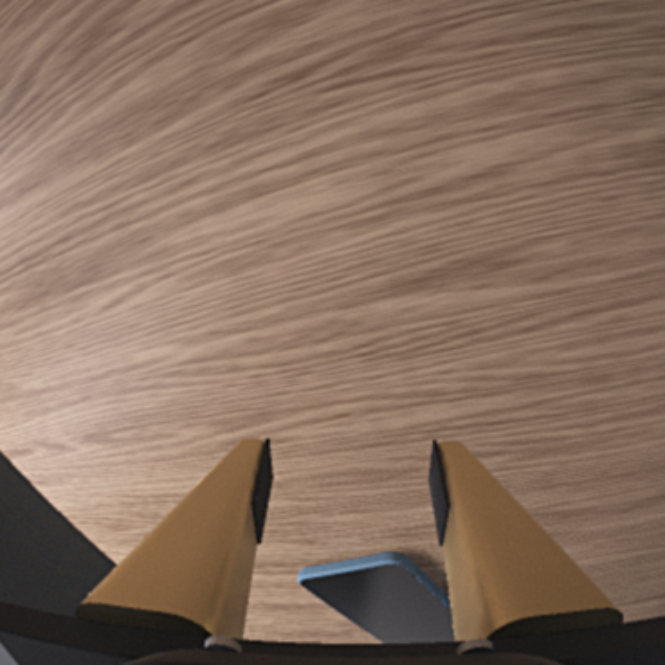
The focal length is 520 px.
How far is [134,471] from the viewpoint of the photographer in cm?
26.2

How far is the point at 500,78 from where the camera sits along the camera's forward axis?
0.418 ft

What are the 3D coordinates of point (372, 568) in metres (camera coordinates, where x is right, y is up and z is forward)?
(0.022, -0.131, 0.270)

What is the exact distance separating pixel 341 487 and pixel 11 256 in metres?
0.182

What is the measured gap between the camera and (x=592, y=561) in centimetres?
25.6

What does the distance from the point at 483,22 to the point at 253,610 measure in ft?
1.271

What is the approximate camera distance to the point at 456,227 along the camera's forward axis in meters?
0.157

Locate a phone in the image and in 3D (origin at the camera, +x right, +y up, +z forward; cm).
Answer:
(384, 597), at (3.2, -16.2, 29.1)

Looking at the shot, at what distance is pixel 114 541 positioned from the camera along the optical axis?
321 mm

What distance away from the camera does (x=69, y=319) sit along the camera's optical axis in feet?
0.668

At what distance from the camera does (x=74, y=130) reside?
0.502ft

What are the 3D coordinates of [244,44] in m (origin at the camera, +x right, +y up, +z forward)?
(-0.025, 0.082, 0.132)

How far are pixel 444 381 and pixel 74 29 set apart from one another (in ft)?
0.587

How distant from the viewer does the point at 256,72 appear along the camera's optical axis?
13.7 cm
